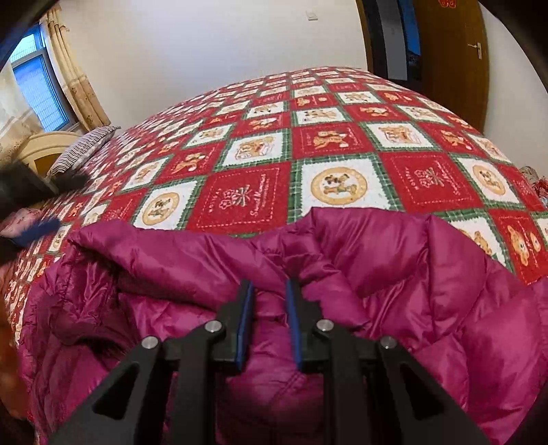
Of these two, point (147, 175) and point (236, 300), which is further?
point (147, 175)

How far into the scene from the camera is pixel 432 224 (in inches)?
3.63

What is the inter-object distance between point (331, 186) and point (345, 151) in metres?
0.06

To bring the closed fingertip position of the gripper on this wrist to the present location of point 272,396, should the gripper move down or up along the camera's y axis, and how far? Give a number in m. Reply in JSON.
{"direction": "down", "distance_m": 0.036}

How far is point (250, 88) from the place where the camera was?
2.015 ft

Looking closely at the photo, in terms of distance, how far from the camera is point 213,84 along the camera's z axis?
4.723 feet

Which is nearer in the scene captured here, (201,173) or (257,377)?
(257,377)

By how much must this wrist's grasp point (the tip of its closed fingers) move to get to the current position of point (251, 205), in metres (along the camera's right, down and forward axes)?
(-0.016, -0.061, 0.050)

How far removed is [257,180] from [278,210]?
0.05 m

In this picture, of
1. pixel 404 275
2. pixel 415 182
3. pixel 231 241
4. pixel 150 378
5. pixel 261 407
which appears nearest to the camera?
pixel 150 378

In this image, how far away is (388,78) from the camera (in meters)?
2.22

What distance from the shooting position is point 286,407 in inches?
2.73

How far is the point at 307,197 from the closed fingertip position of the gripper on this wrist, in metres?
0.08

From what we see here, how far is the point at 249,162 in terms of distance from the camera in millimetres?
228

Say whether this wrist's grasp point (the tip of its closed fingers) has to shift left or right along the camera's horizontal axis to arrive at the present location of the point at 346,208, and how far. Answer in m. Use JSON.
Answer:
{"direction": "right", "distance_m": 0.047}

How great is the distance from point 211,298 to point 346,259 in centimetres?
7.7

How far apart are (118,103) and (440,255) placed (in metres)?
2.36

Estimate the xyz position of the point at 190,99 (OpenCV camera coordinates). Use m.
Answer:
(-0.373, -0.649, 0.816)

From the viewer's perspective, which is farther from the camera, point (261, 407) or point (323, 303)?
point (323, 303)

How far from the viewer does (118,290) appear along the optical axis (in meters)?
0.13

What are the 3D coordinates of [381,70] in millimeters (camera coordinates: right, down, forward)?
(1736, -2519, 2136)

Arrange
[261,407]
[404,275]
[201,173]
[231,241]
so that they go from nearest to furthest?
[261,407]
[404,275]
[231,241]
[201,173]

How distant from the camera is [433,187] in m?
0.14

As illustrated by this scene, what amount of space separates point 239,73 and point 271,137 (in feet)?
5.54

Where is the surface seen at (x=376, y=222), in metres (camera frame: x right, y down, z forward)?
(0.061, -0.007, 0.108)

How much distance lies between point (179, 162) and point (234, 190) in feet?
0.45

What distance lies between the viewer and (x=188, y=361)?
0.06m
